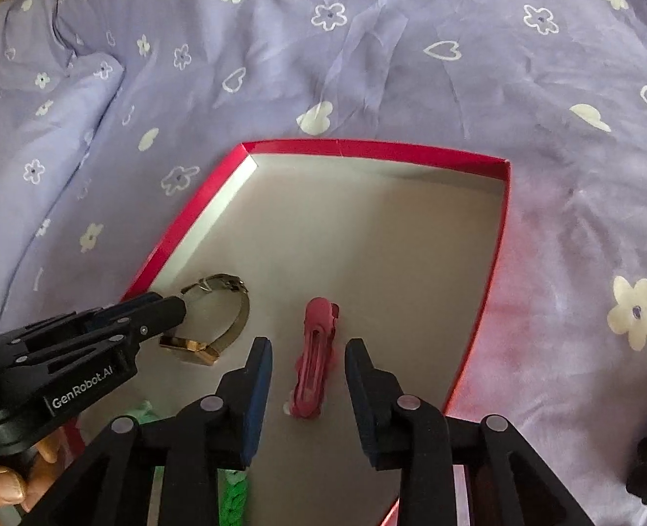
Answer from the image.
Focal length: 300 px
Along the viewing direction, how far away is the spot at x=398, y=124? The distance from the camera to the spot at x=398, y=124 is 21.0 centimeters.
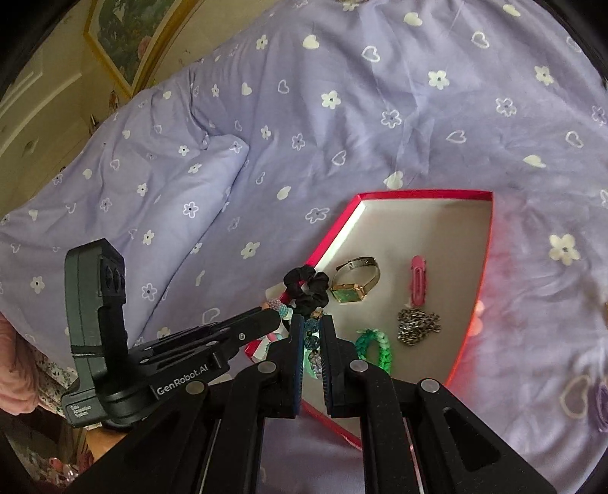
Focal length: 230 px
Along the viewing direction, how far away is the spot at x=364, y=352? The distance from the camera to the spot at x=364, y=352 is 20.0 centimeters.
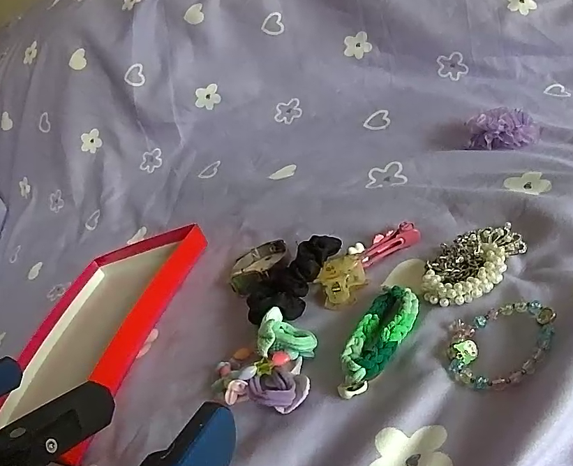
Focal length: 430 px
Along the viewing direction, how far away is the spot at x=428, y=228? The distance from the camera to the spot at x=428, y=228 is 33.5 centimeters.
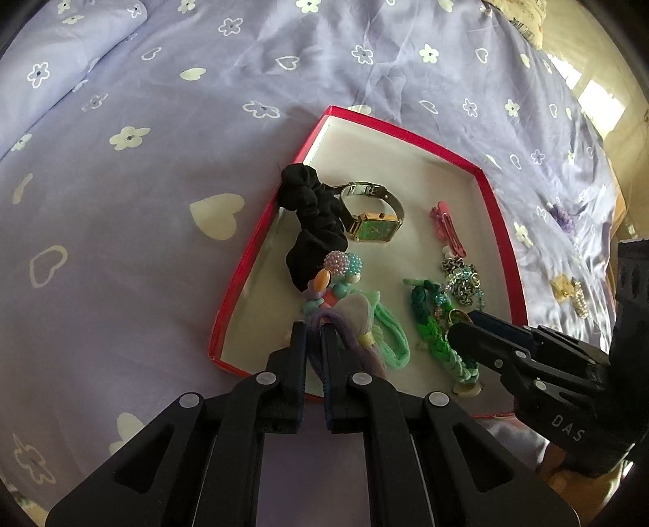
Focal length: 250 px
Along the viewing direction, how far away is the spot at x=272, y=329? The distance from the camera to the spot at x=272, y=329 is 13.0 centimeters.
